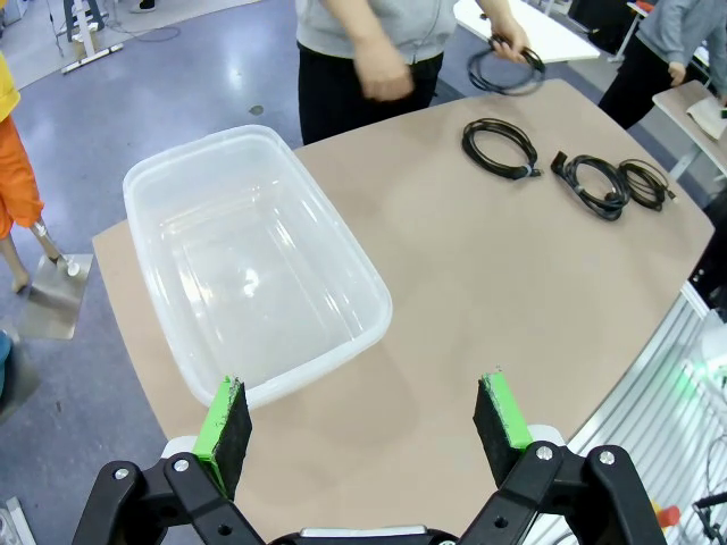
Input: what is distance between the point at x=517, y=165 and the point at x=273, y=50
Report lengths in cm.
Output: 228.0 cm.
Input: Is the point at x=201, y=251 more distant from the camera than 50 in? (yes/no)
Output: No.
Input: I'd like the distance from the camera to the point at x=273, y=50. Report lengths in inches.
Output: 93.7 in.
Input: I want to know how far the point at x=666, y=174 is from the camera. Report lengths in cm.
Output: 83.5 cm.
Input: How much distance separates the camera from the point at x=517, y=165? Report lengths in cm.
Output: 72.2 cm.
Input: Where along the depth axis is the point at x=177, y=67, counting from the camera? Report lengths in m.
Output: 2.201 m.
